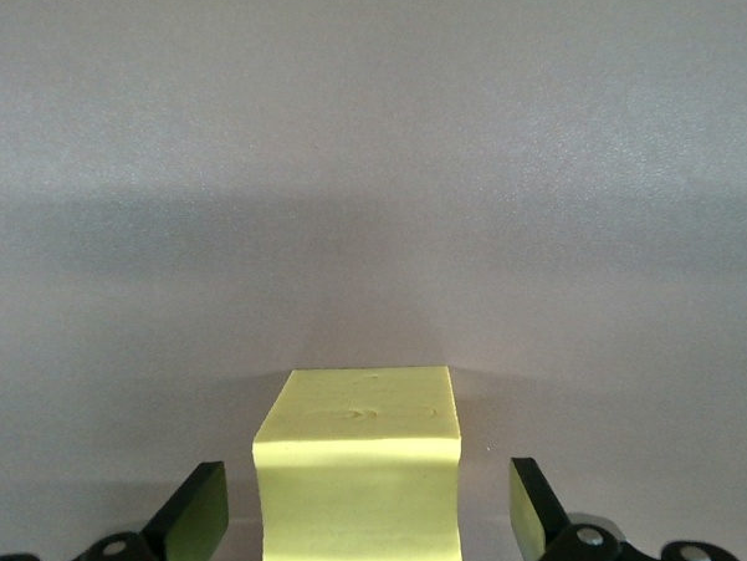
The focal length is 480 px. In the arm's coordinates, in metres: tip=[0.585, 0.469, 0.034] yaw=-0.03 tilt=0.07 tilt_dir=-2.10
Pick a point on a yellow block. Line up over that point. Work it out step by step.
Yellow block: at (357, 447)
Where the gripper would land: (369, 468)
Error right in the picture ~ -0.001 m
Error up in the picture ~ 0.022 m
Picture right, in the arm's axes = (cos(yaw), sin(yaw)) = (cos(-0.03), sin(-0.03)) = (1.000, -0.030)
Picture up, in the arm's axes = (-sin(yaw), cos(yaw)) = (0.030, 1.000)
Move = error right * picture right + error up * picture up = -0.001 * (1.000, -0.030) + 0.022 * (0.030, 1.000) = (0.000, 0.022) m
New position = tip + move = (0.585, 0.469) + (0.000, 0.022) = (0.585, 0.491) m
Distance to move = sqrt(0.000**2 + 0.022**2) = 0.022 m
Lined up before the move (within 0.02 m)? 0.022 >= 0.02, so no
